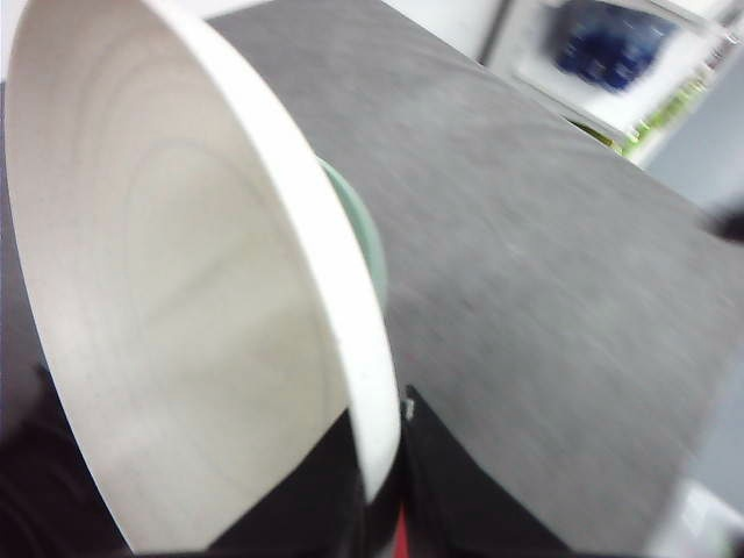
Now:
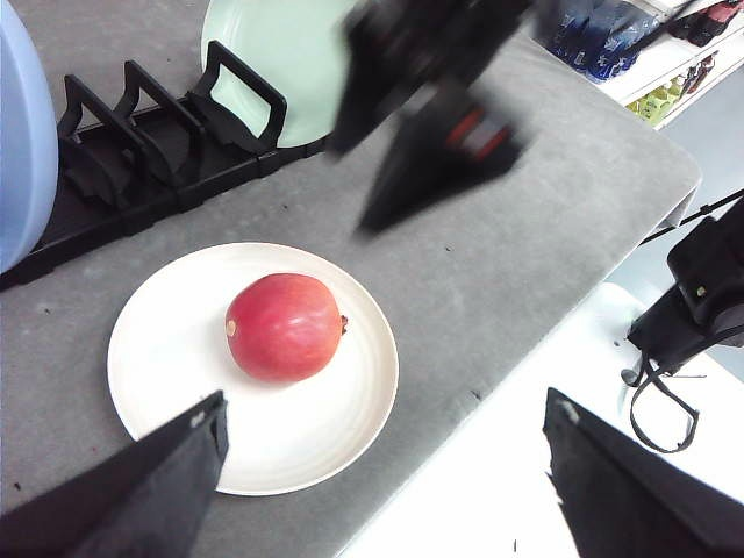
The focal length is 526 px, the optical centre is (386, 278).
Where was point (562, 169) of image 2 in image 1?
[616, 320]
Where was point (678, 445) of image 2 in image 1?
out of view
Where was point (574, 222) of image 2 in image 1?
[644, 409]
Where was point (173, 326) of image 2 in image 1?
out of view
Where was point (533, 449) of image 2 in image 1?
out of view
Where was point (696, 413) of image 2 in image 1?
out of view
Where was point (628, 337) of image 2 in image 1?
out of view
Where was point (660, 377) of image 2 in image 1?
out of view
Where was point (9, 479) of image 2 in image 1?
out of view
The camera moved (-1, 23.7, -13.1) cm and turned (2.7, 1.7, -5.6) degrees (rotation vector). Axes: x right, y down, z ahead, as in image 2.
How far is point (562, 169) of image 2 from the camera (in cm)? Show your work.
In image 1: (616, 320)
Lens distortion: small
Corrected for the turn = (616, 320) rotated by (-2.7, -1.7, 5.6) degrees = (593, 366)
Disparity in y = 366 − 169 = 197 px
Pixels from centre = 366 − 278 = 88 px
Depth = (focal length × move down − pixels from centre × move ahead) / disparity = (526 × 23.7 − 88 × (-13.1)) / 197 = (12466.2 − (-1152.8)) / 197 = 13619 / 197 = 69.1 cm
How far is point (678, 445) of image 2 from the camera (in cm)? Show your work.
In image 1: out of view, so can't triangulate
Estimated depth ≈ 47.3 cm
